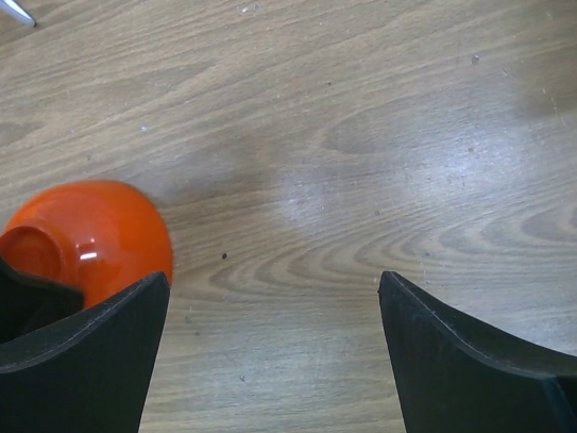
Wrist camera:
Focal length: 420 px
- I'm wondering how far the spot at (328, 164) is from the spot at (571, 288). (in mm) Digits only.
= 142
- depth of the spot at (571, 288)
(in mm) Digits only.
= 210
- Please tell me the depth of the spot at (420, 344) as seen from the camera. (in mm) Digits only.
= 103
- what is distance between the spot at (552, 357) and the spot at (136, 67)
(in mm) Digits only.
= 281
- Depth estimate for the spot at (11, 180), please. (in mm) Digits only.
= 300
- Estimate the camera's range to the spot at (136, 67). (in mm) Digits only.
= 278
